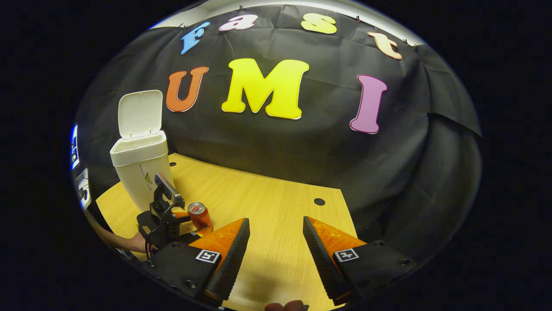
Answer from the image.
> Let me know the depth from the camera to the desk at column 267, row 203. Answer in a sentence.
That's 531 mm.
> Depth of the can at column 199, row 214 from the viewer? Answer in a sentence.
The camera is 290 mm from the can at column 199, row 214.
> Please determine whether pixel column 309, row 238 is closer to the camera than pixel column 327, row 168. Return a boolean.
true
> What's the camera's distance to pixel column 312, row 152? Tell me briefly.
Roughly 595 mm from the viewpoint.
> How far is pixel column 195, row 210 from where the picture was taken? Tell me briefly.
Around 295 mm.
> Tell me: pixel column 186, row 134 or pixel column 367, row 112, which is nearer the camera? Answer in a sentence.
Pixel column 367, row 112 is nearer the lens.
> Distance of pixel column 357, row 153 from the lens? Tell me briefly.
Roughly 558 mm.
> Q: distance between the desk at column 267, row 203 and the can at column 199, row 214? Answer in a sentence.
My estimate is 291 mm.
